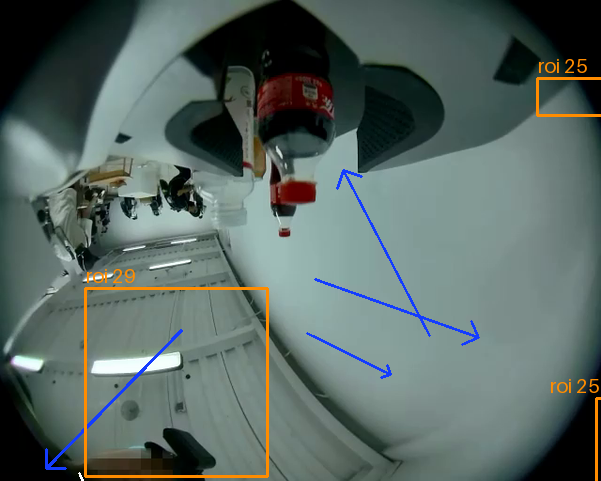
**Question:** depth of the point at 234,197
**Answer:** The point at 234,197 is at a depth of 13.6 cm.

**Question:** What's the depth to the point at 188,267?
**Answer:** Along the camera's viewing axis, the point at 188,267 is 347.2 cm out.

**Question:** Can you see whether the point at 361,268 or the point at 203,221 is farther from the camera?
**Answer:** Between the point at 361,268 and the point at 203,221, the one lying at greater depth is the point at 203,221.

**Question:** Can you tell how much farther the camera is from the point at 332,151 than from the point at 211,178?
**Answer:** Subtracting the depth of the point at 211,178 from that of the point at 332,151 gives 42.8 cm.

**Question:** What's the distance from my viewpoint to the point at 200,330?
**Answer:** Measured from the camera, the point at 200,330 is 161.2 cm away.

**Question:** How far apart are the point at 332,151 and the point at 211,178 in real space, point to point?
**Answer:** The direct distance between the point at 332,151 and the point at 211,178 works out to 58.9 cm.

